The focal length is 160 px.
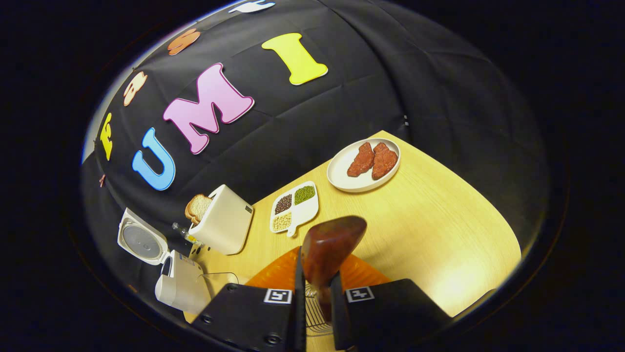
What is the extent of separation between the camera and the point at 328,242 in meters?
0.069

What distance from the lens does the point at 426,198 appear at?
0.766 ft

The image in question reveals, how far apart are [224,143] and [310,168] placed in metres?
0.384

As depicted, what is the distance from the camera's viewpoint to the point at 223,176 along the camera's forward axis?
60.3cm

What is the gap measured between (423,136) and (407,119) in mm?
130

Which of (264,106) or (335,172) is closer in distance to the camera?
(335,172)

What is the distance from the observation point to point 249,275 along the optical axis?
307mm

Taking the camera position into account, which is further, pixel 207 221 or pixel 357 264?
pixel 207 221

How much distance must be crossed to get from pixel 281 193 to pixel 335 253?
0.487 metres

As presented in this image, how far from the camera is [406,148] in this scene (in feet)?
1.167

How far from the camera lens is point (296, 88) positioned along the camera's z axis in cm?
49.6

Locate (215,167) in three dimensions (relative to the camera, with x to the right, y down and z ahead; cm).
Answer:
(-42.2, -6.1, 57.6)

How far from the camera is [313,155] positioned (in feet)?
2.128

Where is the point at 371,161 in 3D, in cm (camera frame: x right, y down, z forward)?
(15.0, -5.5, 38.2)

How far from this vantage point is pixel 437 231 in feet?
0.578

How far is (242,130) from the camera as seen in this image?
0.534 m

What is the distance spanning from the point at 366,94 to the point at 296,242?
679mm

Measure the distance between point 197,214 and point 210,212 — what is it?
0.044 metres

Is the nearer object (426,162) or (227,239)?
(426,162)

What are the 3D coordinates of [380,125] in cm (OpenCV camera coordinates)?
(31.6, -28.9, 64.4)

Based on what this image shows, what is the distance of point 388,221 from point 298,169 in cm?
48.1

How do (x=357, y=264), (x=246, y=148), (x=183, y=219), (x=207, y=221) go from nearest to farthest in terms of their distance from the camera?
(x=357, y=264)
(x=207, y=221)
(x=246, y=148)
(x=183, y=219)

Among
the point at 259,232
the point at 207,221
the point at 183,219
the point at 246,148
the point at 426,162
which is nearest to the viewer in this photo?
the point at 426,162
